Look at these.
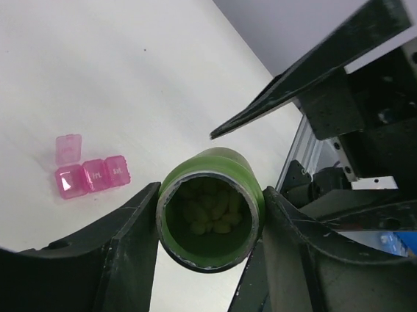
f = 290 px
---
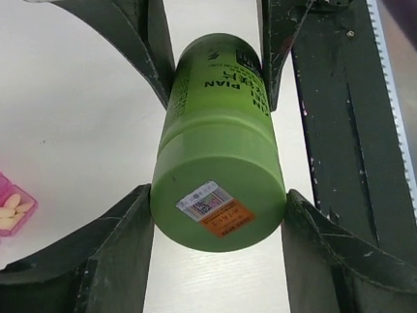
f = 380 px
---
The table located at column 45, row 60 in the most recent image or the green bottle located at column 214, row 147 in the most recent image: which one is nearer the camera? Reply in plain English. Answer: The green bottle is in front.
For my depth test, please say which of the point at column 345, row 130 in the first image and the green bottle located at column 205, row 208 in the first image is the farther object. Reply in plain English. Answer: The point at column 345, row 130 in the first image is further away.
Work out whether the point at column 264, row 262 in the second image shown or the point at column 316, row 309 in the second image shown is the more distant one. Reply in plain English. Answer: The farther one is the point at column 264, row 262 in the second image shown.
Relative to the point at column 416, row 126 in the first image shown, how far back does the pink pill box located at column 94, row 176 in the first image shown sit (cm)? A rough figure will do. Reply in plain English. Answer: Just about 20 centimetres.
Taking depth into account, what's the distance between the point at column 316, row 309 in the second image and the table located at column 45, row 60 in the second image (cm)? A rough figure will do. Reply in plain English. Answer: I get 36 centimetres.
